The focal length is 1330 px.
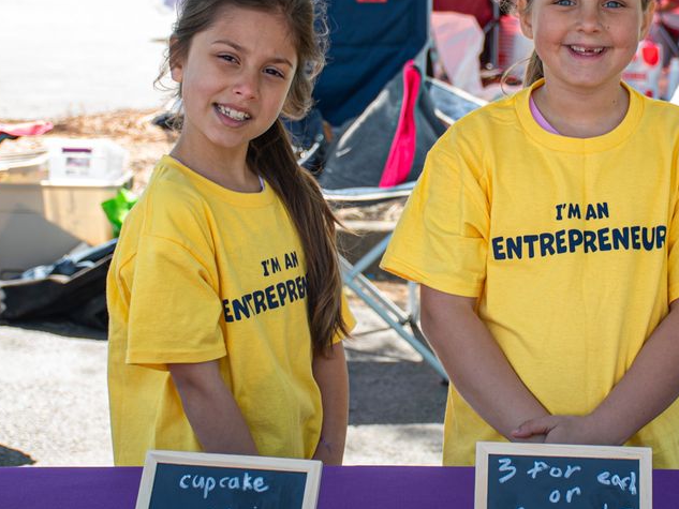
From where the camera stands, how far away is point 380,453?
12.8 feet

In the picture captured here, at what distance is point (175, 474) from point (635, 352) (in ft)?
2.44

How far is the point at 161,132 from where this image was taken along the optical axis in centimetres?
769

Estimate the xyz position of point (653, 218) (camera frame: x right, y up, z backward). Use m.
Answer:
(0.47, 0.05, -1.96)

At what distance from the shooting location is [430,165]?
2038mm

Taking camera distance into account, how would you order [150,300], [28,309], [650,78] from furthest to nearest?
[650,78] > [28,309] > [150,300]

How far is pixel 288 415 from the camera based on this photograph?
2.04 metres

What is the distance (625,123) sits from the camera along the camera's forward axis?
1995mm

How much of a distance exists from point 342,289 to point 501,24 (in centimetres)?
735

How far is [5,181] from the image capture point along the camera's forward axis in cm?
526

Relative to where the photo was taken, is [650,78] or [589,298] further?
[650,78]

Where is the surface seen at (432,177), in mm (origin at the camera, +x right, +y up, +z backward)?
(142, 118, -2029)

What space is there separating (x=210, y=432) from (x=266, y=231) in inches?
12.4

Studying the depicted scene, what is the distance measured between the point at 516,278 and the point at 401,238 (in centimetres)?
19

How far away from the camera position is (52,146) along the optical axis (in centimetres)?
557

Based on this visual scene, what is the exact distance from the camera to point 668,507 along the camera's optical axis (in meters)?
1.69

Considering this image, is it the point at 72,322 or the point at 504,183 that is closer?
the point at 504,183

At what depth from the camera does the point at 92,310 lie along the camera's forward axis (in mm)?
4921

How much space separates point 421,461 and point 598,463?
2312 millimetres

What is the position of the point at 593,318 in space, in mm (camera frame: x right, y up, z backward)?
(375, -96, -1957)

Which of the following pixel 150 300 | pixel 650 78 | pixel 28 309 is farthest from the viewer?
pixel 650 78

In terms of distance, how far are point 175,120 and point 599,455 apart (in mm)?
1145

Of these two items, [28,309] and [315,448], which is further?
[28,309]
